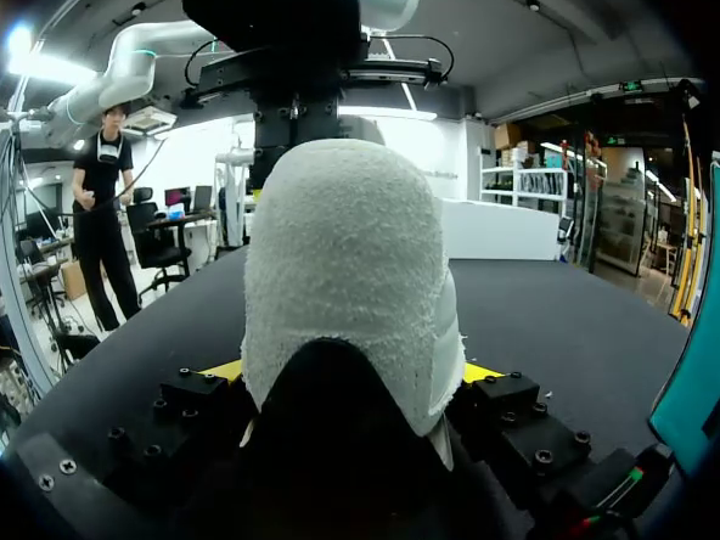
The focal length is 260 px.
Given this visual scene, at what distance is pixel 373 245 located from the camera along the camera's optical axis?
0.07 meters

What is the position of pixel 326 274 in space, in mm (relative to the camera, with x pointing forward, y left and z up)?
(70, 9, -1)

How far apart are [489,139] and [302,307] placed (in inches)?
223.22

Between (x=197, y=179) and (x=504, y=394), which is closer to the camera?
(x=504, y=394)

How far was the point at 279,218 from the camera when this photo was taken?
0.07m

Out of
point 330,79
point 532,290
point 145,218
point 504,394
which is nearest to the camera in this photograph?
point 504,394

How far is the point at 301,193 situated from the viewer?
71 millimetres

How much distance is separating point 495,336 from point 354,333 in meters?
0.17

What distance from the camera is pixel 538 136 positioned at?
356.0cm

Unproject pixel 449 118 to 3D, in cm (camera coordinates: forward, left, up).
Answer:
(417.2, -175.5, 293.4)

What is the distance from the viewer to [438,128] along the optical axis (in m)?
4.25

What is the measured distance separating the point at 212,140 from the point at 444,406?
539.4 cm

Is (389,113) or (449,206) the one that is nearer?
(449,206)

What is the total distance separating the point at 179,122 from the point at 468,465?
19.490ft

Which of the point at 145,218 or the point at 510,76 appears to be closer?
the point at 145,218

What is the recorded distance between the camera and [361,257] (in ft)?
0.23

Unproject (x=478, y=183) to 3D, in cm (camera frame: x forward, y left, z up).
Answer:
(451.9, -235.5, 171.6)

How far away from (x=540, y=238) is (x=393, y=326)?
0.51 m

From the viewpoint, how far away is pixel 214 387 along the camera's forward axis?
0.07m

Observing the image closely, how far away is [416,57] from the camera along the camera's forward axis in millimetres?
3009

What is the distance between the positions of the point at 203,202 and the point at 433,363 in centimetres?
249.6

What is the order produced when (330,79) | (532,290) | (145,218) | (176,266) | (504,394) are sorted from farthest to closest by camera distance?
(176,266) > (145,218) > (532,290) > (330,79) > (504,394)

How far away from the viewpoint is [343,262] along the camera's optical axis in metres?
0.07
